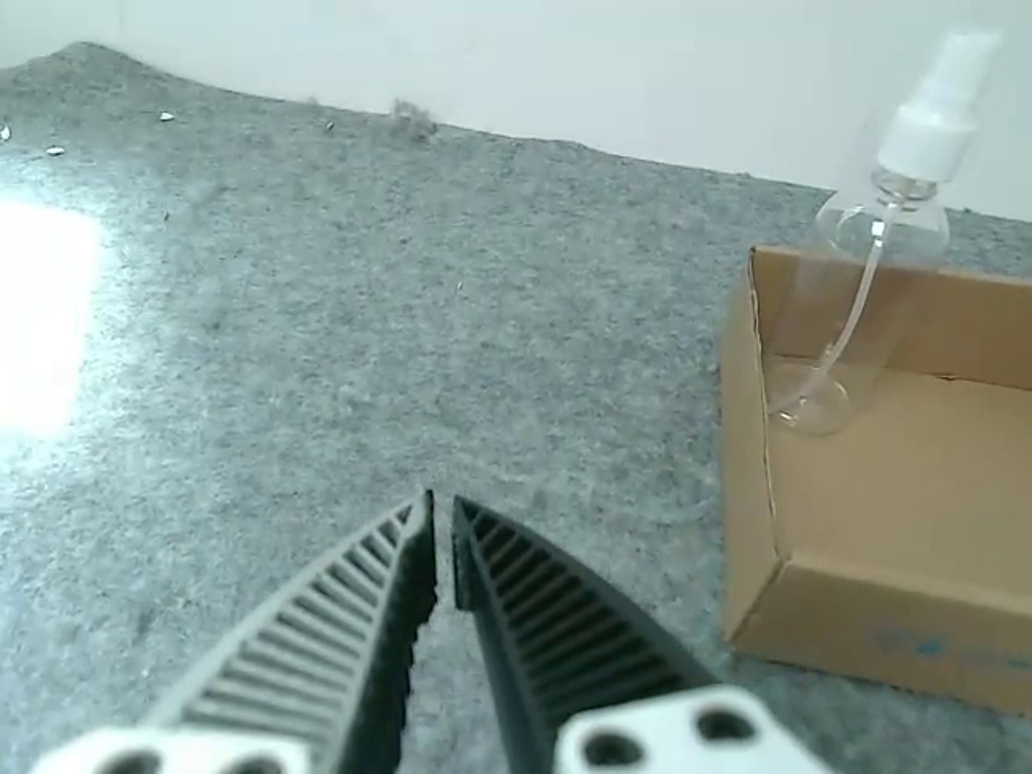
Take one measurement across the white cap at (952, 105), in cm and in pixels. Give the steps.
True size ≈ 1.8 cm
Endpoints: (916, 89), (975, 115)
Size in the image = √((975 − 916)² + (115 − 89)²) = 64 px
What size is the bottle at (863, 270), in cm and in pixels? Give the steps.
True size ≈ 14.7 cm
Endpoints: (794, 428), (969, 33)
Size in the image = √((969 − 794)² + (428 − 33)²) = 432 px
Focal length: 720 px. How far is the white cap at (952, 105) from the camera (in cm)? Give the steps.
Distance = focal length × true size ÷ size in the image = 720 × 1.8 ÷ 64 = 20.2 cm
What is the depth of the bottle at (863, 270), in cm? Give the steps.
Distance = focal length × true size ÷ size in the image = 720 × 14.7 ÷ 432 = 24.5 cm
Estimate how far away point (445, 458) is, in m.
0.274
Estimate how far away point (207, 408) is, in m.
0.286
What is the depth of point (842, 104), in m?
0.399
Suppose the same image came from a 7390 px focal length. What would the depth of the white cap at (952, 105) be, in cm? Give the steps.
Distance = focal length × true size ÷ size in the image = 7390 × 1.8 ÷ 64 = 207.8 cm
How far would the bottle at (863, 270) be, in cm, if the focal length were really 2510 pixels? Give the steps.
Distance = focal length × true size ÷ size in the image = 2510 × 14.7 ÷ 432 = 85.4 cm
